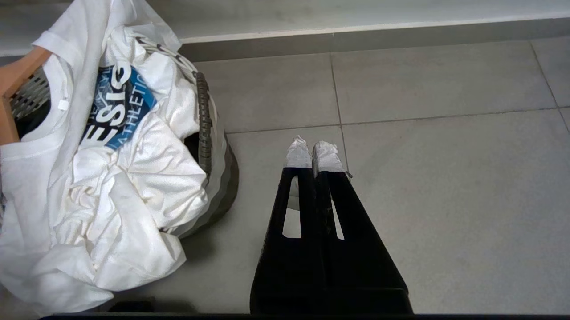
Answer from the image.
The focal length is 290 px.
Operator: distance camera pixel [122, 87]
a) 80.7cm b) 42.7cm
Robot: b
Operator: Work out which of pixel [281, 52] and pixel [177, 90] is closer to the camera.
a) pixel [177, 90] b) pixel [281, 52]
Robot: a
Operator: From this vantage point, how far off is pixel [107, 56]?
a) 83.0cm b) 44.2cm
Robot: b
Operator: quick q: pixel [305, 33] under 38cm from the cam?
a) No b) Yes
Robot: a
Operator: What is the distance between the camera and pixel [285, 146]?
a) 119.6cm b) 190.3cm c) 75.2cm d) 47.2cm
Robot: c
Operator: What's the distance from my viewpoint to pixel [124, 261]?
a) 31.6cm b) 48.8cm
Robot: a
